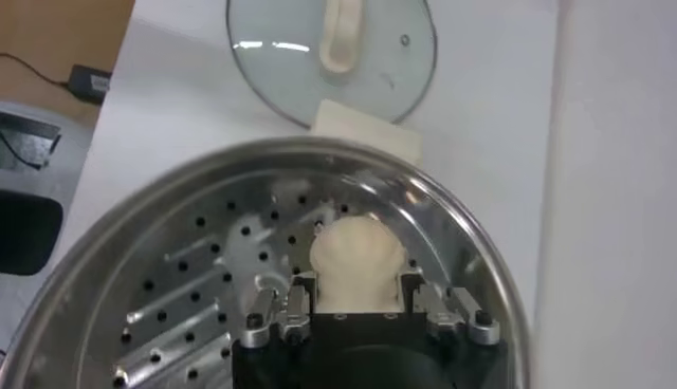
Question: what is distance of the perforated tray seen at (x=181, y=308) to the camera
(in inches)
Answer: The perforated tray seen at (x=181, y=308) sits about 10 inches away.

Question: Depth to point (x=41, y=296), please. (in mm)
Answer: Roughly 170 millimeters from the viewpoint.

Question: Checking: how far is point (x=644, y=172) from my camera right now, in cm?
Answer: Roughly 42 centimeters from the viewpoint.

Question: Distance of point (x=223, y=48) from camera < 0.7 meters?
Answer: Yep.

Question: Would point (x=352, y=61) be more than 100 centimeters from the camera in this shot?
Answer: Nope.

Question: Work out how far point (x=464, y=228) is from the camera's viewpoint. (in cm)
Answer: Looks like 24 centimeters.

